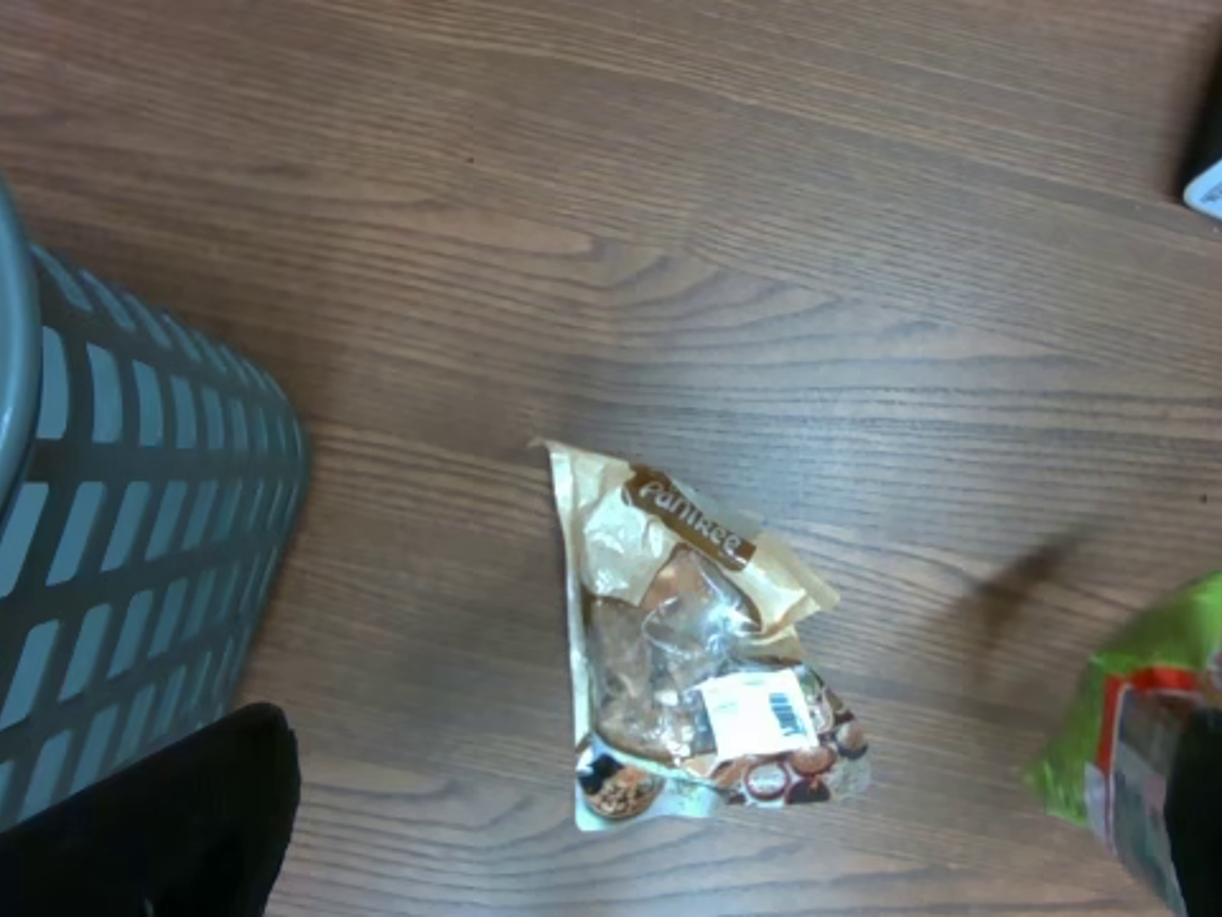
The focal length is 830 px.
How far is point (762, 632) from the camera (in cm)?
40.4
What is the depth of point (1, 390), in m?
0.152
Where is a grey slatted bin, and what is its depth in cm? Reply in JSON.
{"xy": [103, 441], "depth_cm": 21.0}
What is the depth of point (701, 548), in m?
0.405
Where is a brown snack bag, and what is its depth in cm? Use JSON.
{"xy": [714, 727], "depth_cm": 39.2}
